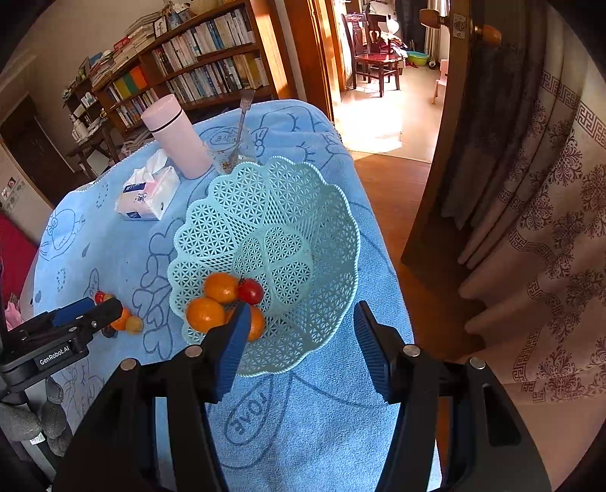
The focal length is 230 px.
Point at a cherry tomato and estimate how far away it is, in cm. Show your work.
Location: (251, 291)
Endpoints: (238, 286), (263, 296)
Size in the image = √((263 - 238)² + (296 - 286)²) = 27 px
True size ≈ 2.8 cm
Distance = focal length · true size / size in the image = 230 · 2.8 / 27 = 23.9 cm
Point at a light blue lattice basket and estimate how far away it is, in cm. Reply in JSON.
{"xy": [303, 197], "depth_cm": 25.2}
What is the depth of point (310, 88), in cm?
106.4
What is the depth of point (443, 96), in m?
1.817
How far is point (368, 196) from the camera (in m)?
1.189
